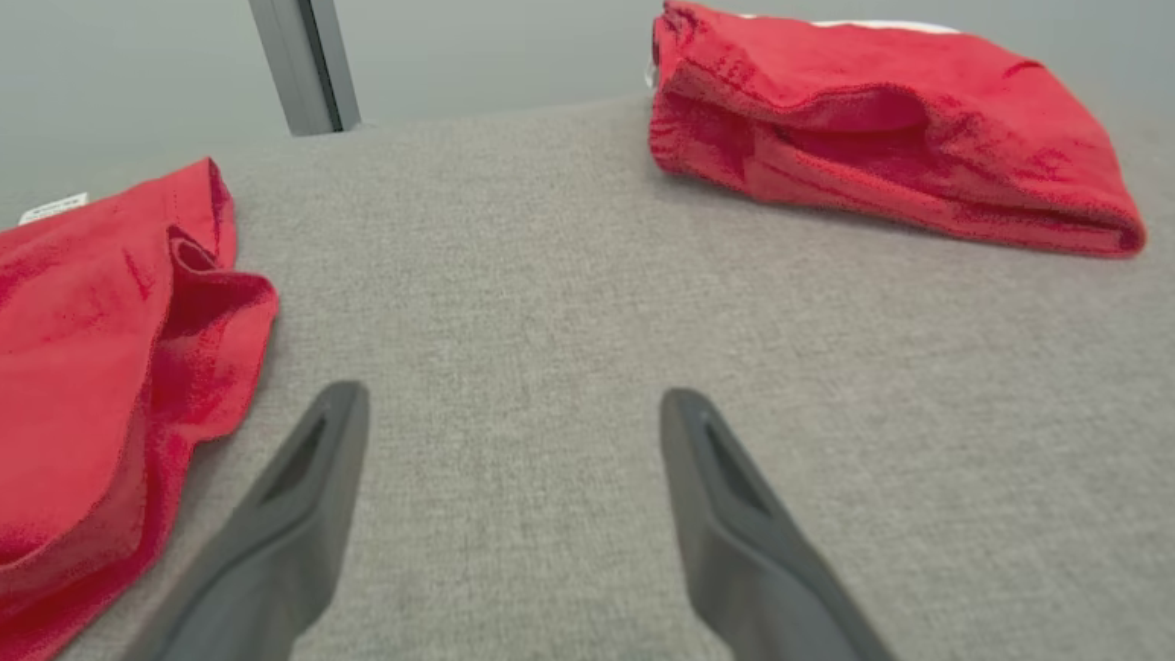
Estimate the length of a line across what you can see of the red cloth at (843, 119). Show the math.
Real size ≈ 14.0 cm
Endpoints: (656, 92), (1114, 158)
Apparent size = sqrt((1114 - 656)^2 + (158 - 92)^2) = 463 px
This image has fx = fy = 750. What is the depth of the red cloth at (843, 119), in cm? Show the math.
Depth = focal length * real size / apparent size = 750 * 14.0 / 463 = 22.7 cm
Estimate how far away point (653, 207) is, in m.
0.26
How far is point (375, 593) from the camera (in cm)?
15.2
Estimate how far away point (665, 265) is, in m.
0.23
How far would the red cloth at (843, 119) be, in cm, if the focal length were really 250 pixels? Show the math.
Depth = focal length * real size / apparent size = 250 * 14.0 / 463 = 7.6 cm
